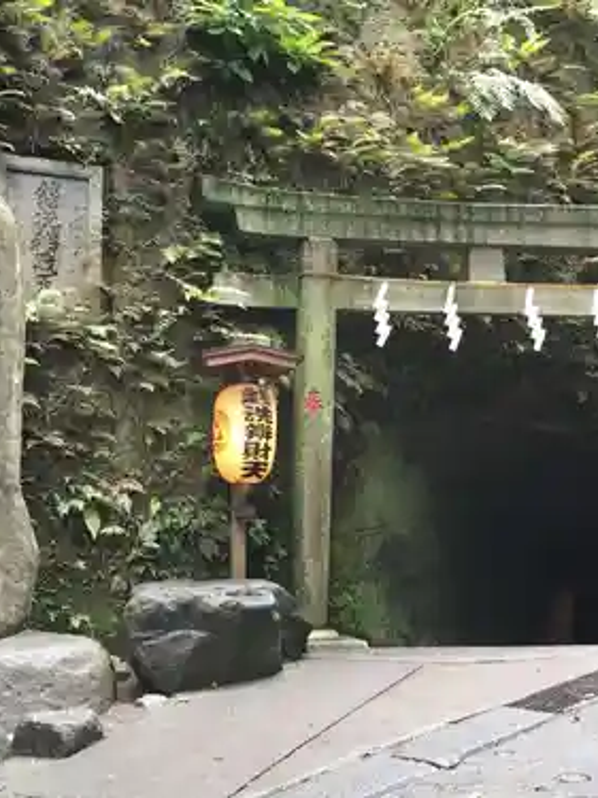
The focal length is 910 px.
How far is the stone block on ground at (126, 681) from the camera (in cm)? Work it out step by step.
Endpoints: (116, 656), (121, 702)
Actual size ≈ 32.9 cm
Size in the image = √((121 − 116)² + (702 − 656)²) = 46 px
Depth = focal length × actual size ÷ size in the image = 910 × 32.9 ÷ 46 = 650.8 cm
